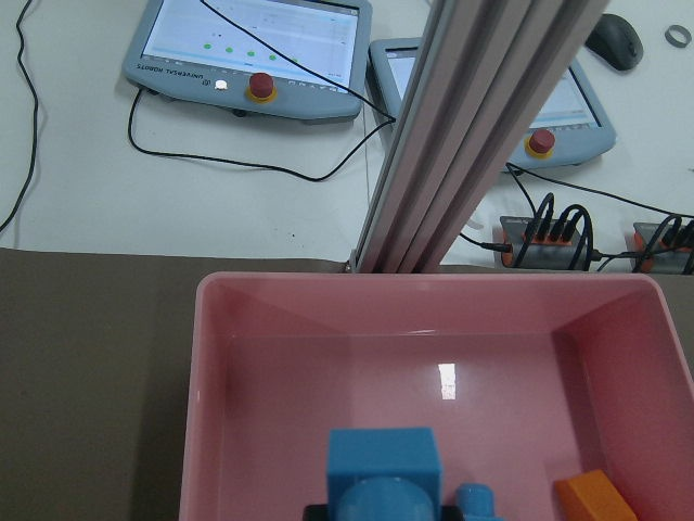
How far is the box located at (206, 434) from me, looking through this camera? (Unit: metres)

0.307

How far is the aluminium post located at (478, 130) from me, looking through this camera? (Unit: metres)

0.262

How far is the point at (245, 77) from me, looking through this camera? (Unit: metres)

0.633

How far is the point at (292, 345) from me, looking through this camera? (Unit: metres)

0.409

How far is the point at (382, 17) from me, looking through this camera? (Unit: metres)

0.753

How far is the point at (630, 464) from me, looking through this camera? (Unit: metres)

0.378

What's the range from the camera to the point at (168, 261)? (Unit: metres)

0.430

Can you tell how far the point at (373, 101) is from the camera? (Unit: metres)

0.677

